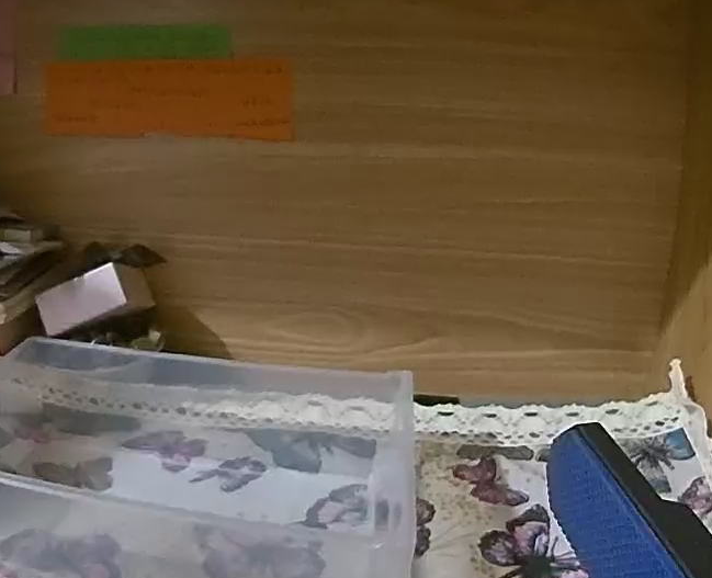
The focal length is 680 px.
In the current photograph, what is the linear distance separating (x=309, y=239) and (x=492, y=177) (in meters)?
0.151

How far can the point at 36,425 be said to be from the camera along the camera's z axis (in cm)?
44.6

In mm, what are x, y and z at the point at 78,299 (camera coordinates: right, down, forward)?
(-207, 10, 478)

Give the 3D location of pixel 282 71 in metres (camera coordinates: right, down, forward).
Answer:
(-0.054, -0.164, 0.493)

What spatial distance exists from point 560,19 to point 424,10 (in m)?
0.105

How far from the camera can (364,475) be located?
43.8cm

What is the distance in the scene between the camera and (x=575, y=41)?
1.555ft

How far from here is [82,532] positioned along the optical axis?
0.284m

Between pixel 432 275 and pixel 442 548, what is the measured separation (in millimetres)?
236

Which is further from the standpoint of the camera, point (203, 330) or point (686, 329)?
point (203, 330)

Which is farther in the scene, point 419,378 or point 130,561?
point 419,378

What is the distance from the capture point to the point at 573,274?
53.3 centimetres

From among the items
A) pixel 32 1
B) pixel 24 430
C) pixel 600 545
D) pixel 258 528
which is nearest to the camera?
pixel 600 545

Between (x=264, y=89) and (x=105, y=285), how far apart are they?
0.628ft

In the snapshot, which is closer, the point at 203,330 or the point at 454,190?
the point at 454,190

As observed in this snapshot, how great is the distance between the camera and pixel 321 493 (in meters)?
0.414

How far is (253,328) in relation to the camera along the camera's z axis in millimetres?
559

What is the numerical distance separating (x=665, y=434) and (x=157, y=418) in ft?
1.235

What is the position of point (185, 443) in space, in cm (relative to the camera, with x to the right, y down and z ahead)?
(-11.7, 10.9, 45.5)

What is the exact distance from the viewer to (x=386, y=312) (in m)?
0.550

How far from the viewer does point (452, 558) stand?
352 mm

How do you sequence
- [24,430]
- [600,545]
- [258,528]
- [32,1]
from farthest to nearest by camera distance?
1. [32,1]
2. [24,430]
3. [258,528]
4. [600,545]

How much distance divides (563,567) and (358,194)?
0.311 meters
